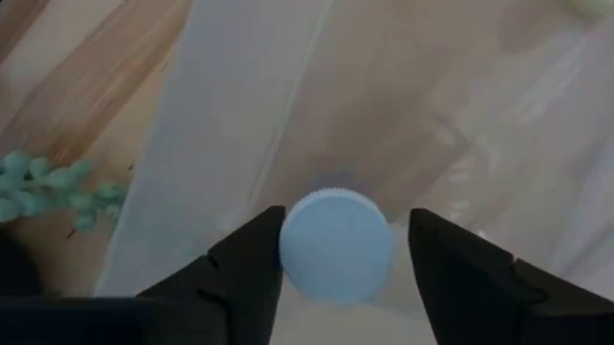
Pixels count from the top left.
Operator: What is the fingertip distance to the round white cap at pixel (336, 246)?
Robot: 0.025 metres
